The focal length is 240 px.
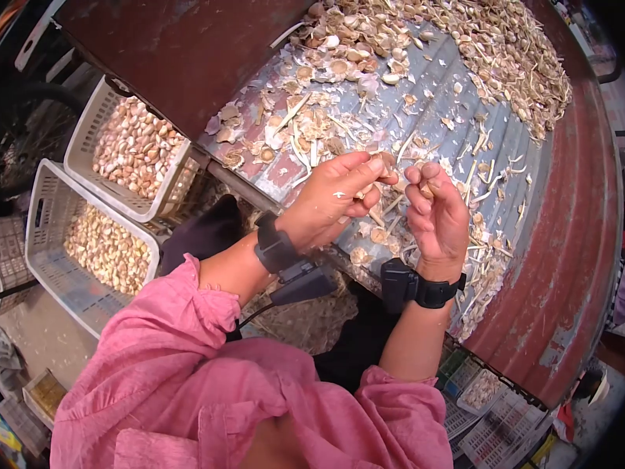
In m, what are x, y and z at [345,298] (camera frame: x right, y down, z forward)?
(0.096, 0.184, 0.677)

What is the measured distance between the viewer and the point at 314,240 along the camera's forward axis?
0.781 feet

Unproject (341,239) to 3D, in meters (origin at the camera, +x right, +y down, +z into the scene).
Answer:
(0.037, 0.006, 0.314)

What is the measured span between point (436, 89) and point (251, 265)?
1.419 ft

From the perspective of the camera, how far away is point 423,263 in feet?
0.883

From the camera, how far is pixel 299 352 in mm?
406

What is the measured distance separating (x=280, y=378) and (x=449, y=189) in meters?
0.279

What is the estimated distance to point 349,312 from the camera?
740 mm

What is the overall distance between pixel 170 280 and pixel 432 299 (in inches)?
11.74

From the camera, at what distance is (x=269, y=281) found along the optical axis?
0.250 m

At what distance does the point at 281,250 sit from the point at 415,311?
0.181m

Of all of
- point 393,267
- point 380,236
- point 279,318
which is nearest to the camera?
point 393,267

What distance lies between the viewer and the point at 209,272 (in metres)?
0.230

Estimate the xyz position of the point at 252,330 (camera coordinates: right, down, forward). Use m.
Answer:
(-0.158, 0.260, 0.595)

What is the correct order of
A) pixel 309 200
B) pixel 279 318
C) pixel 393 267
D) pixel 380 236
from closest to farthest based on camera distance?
1. pixel 309 200
2. pixel 393 267
3. pixel 380 236
4. pixel 279 318

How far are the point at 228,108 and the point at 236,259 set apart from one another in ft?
0.658

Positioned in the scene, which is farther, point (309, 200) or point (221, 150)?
point (221, 150)

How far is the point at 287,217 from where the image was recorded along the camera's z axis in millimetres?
231

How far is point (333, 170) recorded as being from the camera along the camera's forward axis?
0.235 metres

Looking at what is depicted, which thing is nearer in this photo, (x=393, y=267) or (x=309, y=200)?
(x=309, y=200)

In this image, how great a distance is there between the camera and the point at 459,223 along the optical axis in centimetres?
21.3

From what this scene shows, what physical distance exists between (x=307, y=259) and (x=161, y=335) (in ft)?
0.562
